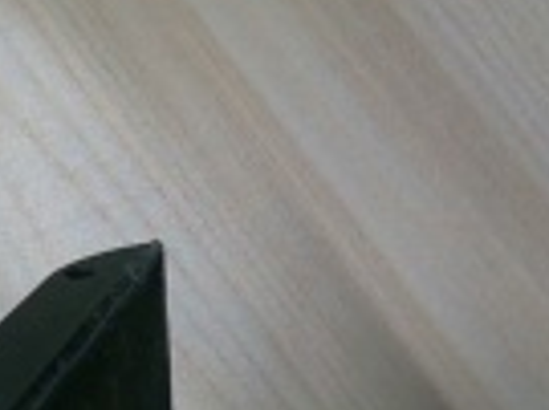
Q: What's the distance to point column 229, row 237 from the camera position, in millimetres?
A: The depth is 150 millimetres.
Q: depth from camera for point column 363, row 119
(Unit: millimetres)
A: It's 151 millimetres away.
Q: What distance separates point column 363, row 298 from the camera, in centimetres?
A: Roughly 14.5 centimetres from the viewpoint.
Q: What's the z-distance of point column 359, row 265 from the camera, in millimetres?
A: The camera is 147 millimetres from point column 359, row 265.
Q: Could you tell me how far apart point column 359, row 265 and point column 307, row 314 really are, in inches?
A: It comes to 0.5 inches.
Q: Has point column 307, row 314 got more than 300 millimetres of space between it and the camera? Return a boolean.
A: False
